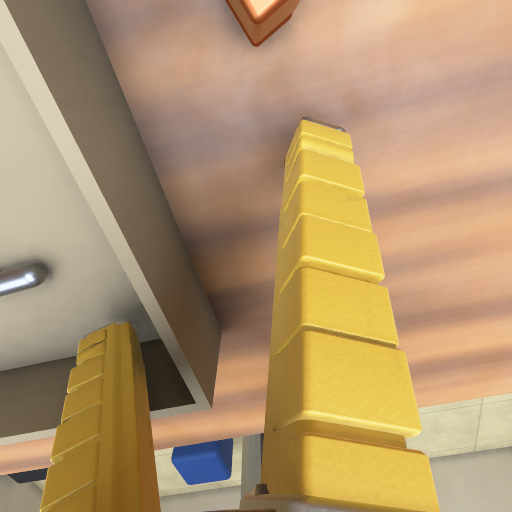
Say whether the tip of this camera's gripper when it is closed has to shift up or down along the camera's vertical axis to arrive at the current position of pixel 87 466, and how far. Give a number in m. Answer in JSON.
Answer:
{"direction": "down", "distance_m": 0.035}

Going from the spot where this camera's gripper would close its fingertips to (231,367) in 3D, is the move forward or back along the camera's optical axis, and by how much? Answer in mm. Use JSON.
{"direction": "forward", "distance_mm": 39}

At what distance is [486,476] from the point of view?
150.3 cm

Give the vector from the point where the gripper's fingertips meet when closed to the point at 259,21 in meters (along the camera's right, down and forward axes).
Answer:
(0.001, -0.072, -0.073)

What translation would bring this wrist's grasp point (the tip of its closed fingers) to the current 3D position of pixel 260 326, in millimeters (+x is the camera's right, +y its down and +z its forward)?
(2, 18, 24)

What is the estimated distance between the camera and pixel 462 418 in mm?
1468

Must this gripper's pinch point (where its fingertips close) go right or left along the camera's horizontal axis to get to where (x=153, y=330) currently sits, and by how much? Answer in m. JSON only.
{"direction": "left", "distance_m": 0.056}

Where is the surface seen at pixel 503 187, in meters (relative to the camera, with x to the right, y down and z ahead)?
(0.105, -0.029, 0.129)

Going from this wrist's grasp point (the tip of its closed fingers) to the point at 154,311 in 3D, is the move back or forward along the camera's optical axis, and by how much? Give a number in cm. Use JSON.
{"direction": "back", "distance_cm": 3.8}

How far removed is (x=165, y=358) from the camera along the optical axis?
0.153 m

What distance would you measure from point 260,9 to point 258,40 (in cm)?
2.7

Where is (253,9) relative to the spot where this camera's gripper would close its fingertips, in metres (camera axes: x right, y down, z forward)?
(-0.001, -0.074, -0.074)

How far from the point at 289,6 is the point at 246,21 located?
11 mm

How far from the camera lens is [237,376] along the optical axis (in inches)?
7.19

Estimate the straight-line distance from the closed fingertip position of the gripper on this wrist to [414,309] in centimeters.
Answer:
8.6

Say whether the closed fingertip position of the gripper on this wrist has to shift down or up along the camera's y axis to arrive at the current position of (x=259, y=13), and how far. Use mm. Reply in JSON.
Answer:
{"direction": "up", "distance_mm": 73}

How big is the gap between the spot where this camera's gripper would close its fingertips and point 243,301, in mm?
18

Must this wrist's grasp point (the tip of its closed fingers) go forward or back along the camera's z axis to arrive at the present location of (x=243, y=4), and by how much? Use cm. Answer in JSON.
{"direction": "back", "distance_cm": 7.4}

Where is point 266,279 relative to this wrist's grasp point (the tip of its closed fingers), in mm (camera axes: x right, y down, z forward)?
(5, -9, 10)
